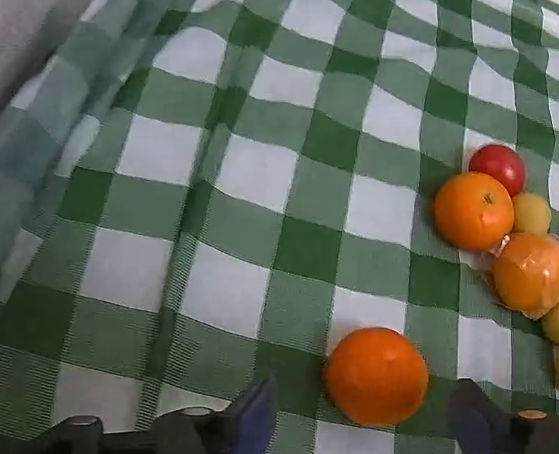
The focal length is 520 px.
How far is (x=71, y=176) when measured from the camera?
216mm

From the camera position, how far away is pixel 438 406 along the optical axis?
0.669 feet

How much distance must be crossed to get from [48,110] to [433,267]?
18.6 centimetres

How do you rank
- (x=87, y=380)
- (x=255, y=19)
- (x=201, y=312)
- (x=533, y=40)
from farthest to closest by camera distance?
(x=533, y=40)
(x=255, y=19)
(x=201, y=312)
(x=87, y=380)

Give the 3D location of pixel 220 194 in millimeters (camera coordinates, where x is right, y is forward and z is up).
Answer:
(-26, 228, 14)

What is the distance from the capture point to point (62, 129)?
20.7 cm

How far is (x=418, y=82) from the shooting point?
28.9 cm

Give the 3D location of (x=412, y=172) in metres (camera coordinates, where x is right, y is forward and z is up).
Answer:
(0.067, 0.259, 0.028)

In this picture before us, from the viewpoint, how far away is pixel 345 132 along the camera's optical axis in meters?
0.260

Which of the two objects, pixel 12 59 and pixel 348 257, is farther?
pixel 348 257

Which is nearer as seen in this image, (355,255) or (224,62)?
(355,255)

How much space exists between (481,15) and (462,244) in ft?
0.694

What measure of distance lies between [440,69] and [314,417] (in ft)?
0.716

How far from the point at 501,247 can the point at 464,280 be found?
0.024 metres

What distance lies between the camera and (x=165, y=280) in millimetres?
204

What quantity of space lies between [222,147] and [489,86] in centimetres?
17.9

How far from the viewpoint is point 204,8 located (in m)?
0.277

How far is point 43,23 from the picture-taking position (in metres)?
0.194

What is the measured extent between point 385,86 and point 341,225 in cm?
9.5

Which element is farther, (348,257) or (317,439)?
(348,257)

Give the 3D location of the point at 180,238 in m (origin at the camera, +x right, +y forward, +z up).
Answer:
(-0.041, 0.213, -0.004)

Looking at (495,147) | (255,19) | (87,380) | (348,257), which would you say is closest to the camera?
(87,380)

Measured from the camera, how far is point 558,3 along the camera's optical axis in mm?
383
